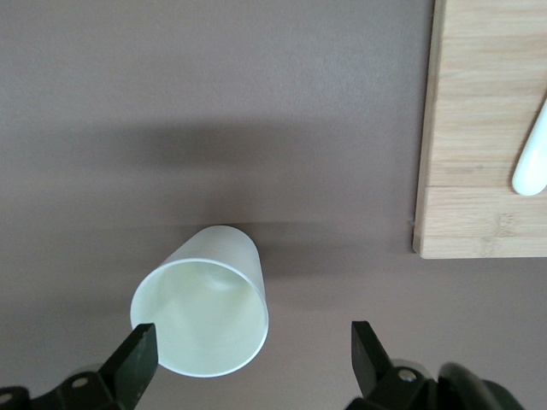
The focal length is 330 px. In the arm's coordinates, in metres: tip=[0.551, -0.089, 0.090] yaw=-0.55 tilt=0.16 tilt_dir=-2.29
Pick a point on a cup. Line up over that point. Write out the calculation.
Cup: pixel (203, 298)
Spot straight below the gripper: (263, 250)
Error right in the picture ≈ -0.044 m
Error up in the picture ≈ -0.029 m
Picture right, in the arm's axes = (cos(yaw), sin(yaw)) = (cos(-0.55), sin(-0.55)) = (0.853, -0.523)
Picture up, in the arm's axes = (-sin(yaw), cos(yaw)) = (0.523, 0.853)
Move = error right × picture right + error up × picture up = -0.044 × (0.853, -0.523) + (-0.029) × (0.523, 0.853) = (-0.053, -0.002) m
Goal = tip + move = (0.551, -0.089) + (-0.053, -0.002) = (0.498, -0.091) m
Distance to move = √((-0.053)² + (-0.002)²) = 0.053 m
Lined up before moving (within 0.02 m)? 0.053 ≥ 0.02, so no
